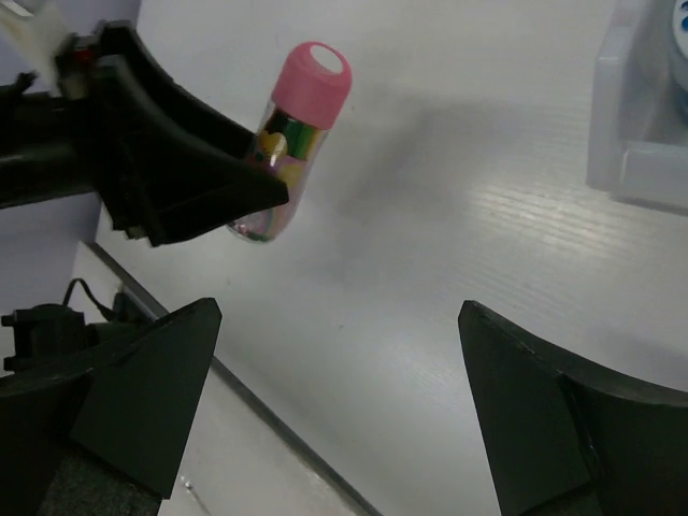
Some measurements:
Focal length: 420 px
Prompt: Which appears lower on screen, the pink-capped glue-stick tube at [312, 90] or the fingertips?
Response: The fingertips.

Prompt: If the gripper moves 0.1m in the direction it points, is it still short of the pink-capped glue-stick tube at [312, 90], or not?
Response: Yep.

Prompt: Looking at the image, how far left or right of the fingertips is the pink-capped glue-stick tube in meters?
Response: 0.019 to the left

